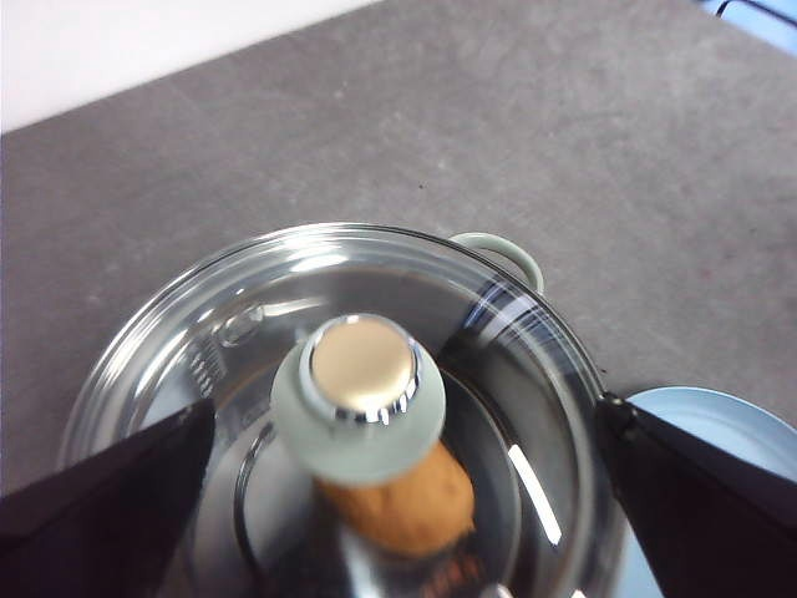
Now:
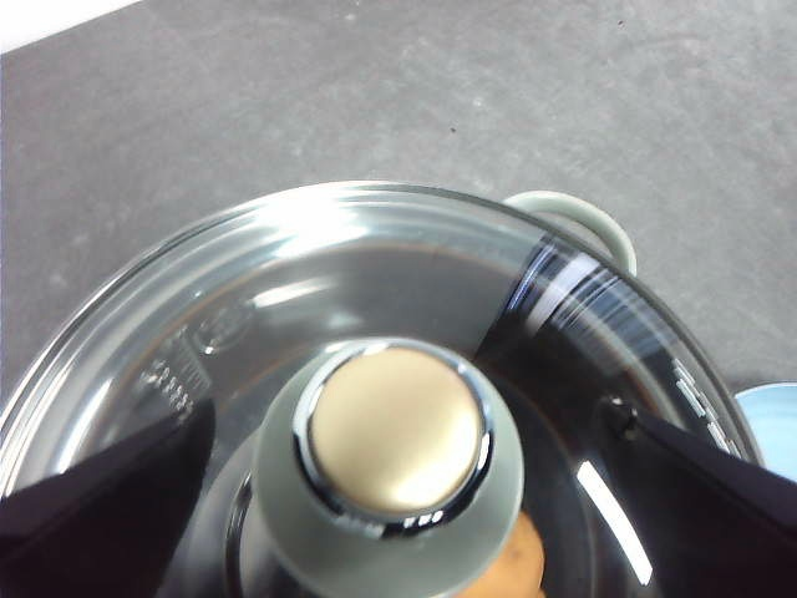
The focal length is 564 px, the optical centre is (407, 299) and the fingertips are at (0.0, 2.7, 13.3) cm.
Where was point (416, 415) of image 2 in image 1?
[375, 358]
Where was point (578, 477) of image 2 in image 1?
[509, 455]
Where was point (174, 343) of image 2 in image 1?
[206, 334]
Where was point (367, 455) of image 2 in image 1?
[345, 378]
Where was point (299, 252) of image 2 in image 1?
[297, 272]
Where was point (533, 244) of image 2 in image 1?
[469, 270]
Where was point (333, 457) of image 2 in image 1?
[324, 379]
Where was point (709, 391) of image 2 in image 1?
[587, 375]
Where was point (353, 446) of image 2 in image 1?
[336, 373]
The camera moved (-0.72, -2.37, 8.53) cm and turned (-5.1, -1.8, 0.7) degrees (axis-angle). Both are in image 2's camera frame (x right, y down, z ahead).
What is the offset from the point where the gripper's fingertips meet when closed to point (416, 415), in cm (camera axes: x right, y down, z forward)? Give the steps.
Same point in image 1: (375, 358)
Lens distortion: small
Without the rotation = (375, 358) rotated by (5.1, 1.8, -0.7) degrees = (393, 308)
Shift in y = 308 - 415 = -107 px
Pixels from centre = 308 - 299 = 9 px
Depth = (focal length · move down - pixels from centre · move ahead) / shift = (564 · (-2.37) - 9 · 8.53) / (-107) = (-1336.68 - 76.77) / (-107) = -1413.45 / (-107) = 13.2 cm
Right of the camera = (x - centre x) · depth / focal length = (416 - 407) · 13.2 / 564 = 0.2 cm
Down from the camera = (y - centre y) · depth / focal length = (415 - 299) · 13.2 / 564 = 2.7 cm
Offset = (right, down, depth) - fingertips = (0.2, 2.7, 13.2) - (0.0, 2.7, 13.3) = (0.2, 0.0, -0.1) cm
Is that point where the fingertips would close? yes
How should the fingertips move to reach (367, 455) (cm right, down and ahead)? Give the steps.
Same point in image 1: (345, 378)
Lens distortion: small
Without the rotation = (345, 378) rotated by (5.1, 1.8, -0.7) degrees = (364, 328)
Shift in y = 328 - 455 = -127 px
Pixels from centre = 328 - 299 = 29 px
Depth = (focal length · move down - pixels from centre · move ahead) / shift = (564 · (-2.37) - 29 · 8.53) / (-127) = (-1336.68 - 247.37) / (-127) = -1584.05 / (-127) = 12.5 cm
Right of the camera = (x - centre x) · depth / focal length = (367 - 407) · 12.5 / 564 = -0.9 cm
Down from the camera = (y - centre y) · depth / focal length = (455 - 299) · 12.5 / 564 = 3.5 cm
Offset = (right, down, depth) - fingertips = (-0.9, 3.5, 12.5) - (0.0, 2.7, 13.3) = (-0.9, 0.8, -0.8) cm
Is that point where the fingertips would close? yes
